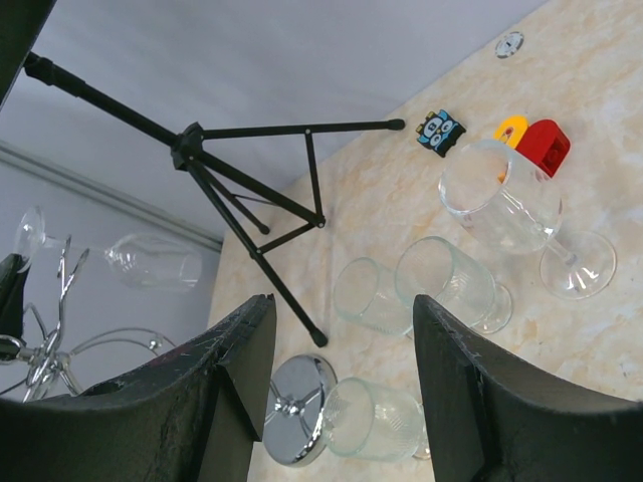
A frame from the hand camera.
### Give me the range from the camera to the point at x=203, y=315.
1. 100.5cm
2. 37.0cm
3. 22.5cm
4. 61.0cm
1. 100.5cm

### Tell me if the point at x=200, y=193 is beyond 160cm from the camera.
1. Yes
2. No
2. No

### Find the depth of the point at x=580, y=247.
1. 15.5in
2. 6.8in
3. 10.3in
1. 15.5in

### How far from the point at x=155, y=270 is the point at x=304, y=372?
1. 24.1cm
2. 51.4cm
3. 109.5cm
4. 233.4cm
1. 24.1cm

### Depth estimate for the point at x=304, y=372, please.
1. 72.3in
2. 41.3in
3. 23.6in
3. 23.6in

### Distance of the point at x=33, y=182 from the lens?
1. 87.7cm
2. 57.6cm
1. 87.7cm

